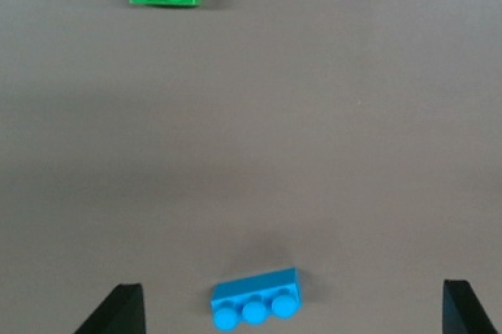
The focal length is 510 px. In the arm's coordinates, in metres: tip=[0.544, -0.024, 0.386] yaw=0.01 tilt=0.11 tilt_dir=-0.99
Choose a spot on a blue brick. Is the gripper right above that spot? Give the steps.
Blue brick: pixel (256, 299)
Spot straight below the gripper: (297, 93)
Gap right in the image ≈ -0.051 m
Gap up in the image ≈ -0.217 m
Image right, in the arm's axes = (cos(yaw), sin(yaw)) = (cos(0.01), sin(0.01)) = (1.000, 0.010)
Image up, in the arm's axes = (-sin(yaw), cos(yaw)) = (-0.010, 1.000)
Move = gap right × image right + gap up × image up = -0.051 × (1.000, 0.010) + (-0.217) × (-0.010, 1.000) = (-0.049, -0.218) m
New position = tip + move = (0.544, -0.024) + (-0.049, -0.218) = (0.495, -0.242) m
Length of the move = √((-0.049)² + (-0.218)²) = 0.223 m
Lined up (within 0.02 m)? 0.223 ≥ 0.02, so no
